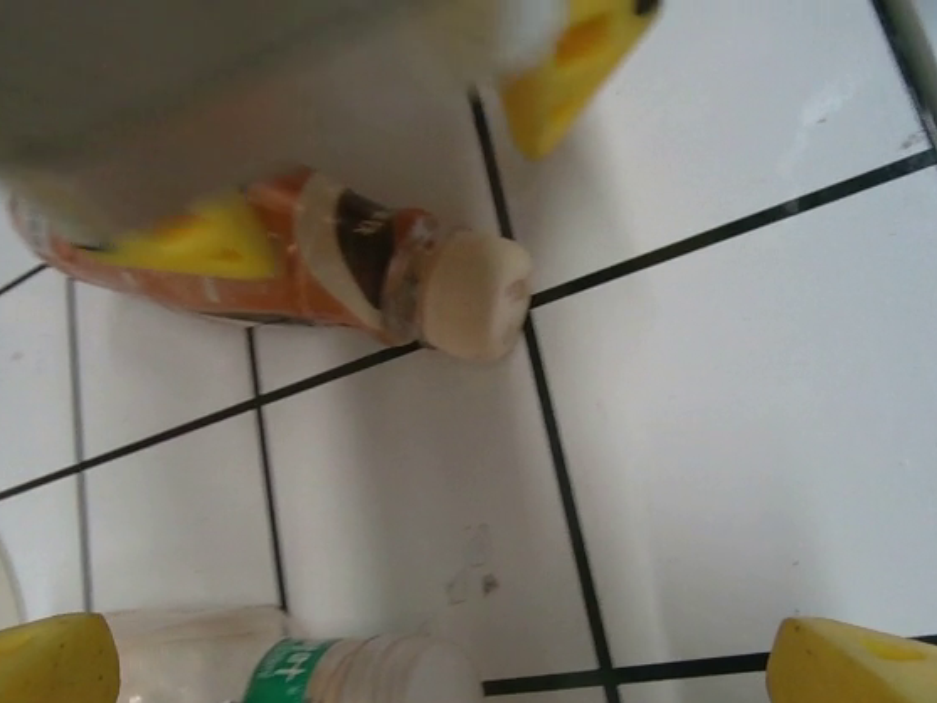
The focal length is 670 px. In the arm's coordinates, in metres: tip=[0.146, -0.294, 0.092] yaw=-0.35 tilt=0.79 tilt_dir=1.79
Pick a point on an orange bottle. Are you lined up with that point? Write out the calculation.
Orange bottle: pixel (318, 253)
Where the gripper would land if lowered vertically: (601, 596)
Gap right in the image ≈ -0.060 m
Gap up in the image ≈ 0.088 m
Image right, in the arm's axes = (cos(yaw), sin(yaw)) = (cos(-0.35), sin(-0.35)) = (0.939, -0.343)
Image up, in the arm's axes = (-sin(yaw), cos(yaw)) = (0.343, 0.939)
Move = gap right × image right + gap up × image up = -0.060 × (0.939, -0.343) + 0.088 × (0.343, 0.939) = (-0.026, 0.103) m
Goal = tip + move = (0.146, -0.294) + (-0.026, 0.103) = (0.120, -0.191) m
Length of the move = √((-0.026)² + 0.103²) = 0.106 m
Lined up (within 0.02 m)? 0.106 ≥ 0.02, so no
